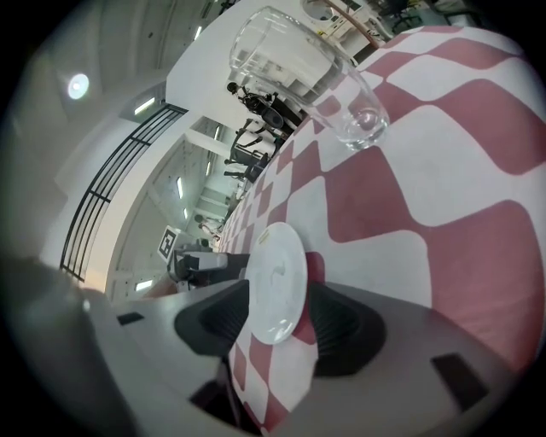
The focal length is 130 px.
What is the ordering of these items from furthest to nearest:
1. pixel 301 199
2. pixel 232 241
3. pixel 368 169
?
pixel 232 241 → pixel 301 199 → pixel 368 169

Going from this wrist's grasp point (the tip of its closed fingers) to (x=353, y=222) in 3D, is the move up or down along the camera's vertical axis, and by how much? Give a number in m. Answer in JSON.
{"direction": "up", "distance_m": 0.050}

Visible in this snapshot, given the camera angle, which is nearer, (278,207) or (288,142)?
(278,207)

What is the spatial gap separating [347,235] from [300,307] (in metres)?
0.08

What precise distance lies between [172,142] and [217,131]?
318.4 centimetres

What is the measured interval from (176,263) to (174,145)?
348.0 centimetres

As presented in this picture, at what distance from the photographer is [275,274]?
155mm

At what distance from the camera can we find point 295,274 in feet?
0.41

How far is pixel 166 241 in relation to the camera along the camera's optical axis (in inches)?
8.35

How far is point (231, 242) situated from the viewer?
19.09 inches

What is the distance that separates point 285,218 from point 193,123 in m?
4.10

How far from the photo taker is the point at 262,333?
5.18 inches

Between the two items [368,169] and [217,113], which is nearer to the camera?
[368,169]

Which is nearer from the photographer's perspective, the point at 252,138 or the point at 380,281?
the point at 380,281

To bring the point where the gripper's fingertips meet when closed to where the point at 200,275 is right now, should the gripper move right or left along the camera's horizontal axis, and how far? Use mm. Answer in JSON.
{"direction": "left", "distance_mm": 146}

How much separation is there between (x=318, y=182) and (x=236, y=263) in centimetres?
20.1

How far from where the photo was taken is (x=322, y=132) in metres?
0.18

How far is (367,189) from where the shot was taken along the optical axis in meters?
0.09

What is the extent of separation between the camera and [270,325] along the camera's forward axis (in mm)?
126

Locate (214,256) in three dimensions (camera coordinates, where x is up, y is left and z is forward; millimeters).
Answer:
(-60, 100, 186)

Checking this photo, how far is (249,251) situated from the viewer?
0.920ft

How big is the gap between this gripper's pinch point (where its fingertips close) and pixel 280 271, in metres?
0.04

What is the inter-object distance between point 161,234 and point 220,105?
448.2 cm

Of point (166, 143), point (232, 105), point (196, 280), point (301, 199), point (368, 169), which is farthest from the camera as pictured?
point (232, 105)

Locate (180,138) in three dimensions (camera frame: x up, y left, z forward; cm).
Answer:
(189.5, 233.5, 234.7)

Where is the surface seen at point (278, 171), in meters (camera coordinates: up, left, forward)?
(0.107, -0.001, 0.288)

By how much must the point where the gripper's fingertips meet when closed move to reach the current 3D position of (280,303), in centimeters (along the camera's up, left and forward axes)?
(-4.2, -0.9, 2.2)
